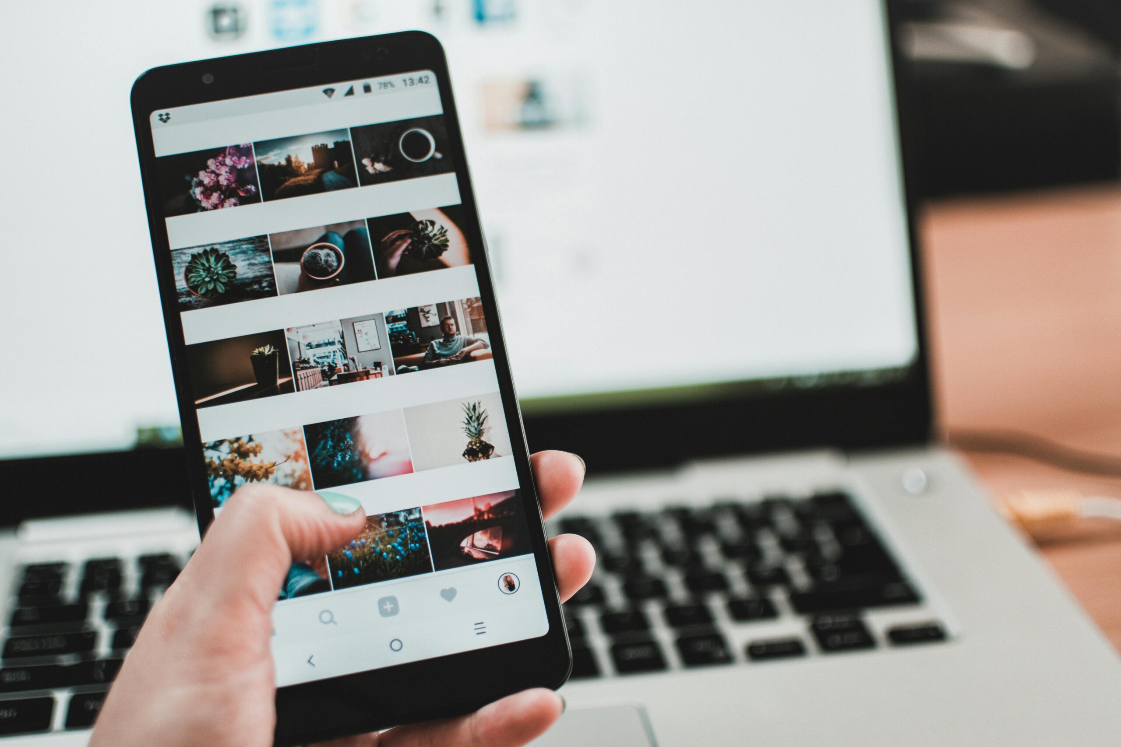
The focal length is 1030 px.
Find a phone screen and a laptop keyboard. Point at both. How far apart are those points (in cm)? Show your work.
Phone screen: at (351, 362), depth ≈ 24.6 cm
Laptop keyboard: at (735, 585), depth ≈ 28.5 cm
Offset in the image plane ≈ 11.7 cm
Depth offset = 28.5 - 24.6 = 3.9 cm
Total distance = √(offset in the image plane² + depth offset²) = √(11.7² + 3.9²) = 12.3 cm
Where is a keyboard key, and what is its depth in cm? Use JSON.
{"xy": [852, 597], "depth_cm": 27.6}
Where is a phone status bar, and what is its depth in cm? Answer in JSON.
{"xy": [293, 97], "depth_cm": 25.4}
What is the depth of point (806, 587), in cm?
28.2
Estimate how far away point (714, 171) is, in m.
0.326
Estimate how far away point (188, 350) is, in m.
0.245
